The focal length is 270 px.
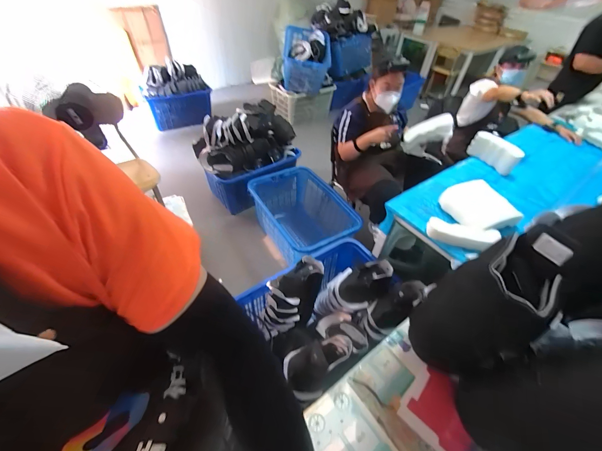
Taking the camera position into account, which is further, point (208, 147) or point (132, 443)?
point (208, 147)

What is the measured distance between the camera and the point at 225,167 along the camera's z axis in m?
1.937

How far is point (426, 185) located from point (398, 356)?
2.891 feet

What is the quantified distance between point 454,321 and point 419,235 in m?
0.489

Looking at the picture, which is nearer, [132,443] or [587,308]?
[132,443]

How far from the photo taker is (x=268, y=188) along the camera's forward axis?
2.037 meters

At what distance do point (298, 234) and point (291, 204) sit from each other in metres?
0.242

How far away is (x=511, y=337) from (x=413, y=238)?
1.283m

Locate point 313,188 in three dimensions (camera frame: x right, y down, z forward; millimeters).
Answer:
(96, -275, 2000)

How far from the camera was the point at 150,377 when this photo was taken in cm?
29.9

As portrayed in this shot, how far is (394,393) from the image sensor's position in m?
0.712

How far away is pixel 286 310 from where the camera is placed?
4.116ft

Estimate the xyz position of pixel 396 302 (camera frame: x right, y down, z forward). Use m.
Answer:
(0.413, 0.333, 1.176)

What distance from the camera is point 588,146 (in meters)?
1.817

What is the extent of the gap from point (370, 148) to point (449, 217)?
0.723 m

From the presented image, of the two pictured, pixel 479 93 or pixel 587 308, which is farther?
pixel 479 93

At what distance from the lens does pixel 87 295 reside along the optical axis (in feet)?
0.689

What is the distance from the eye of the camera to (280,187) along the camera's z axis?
2.066m

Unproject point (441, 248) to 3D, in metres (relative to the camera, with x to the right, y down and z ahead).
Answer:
(0.562, 0.089, 1.080)

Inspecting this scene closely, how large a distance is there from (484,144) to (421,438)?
1.489 metres

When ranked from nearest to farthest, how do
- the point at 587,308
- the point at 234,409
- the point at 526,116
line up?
the point at 234,409
the point at 587,308
the point at 526,116

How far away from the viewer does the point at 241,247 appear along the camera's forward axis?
222.8 centimetres

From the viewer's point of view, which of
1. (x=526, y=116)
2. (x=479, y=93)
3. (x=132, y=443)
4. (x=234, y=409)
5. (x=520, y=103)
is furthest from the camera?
(x=526, y=116)
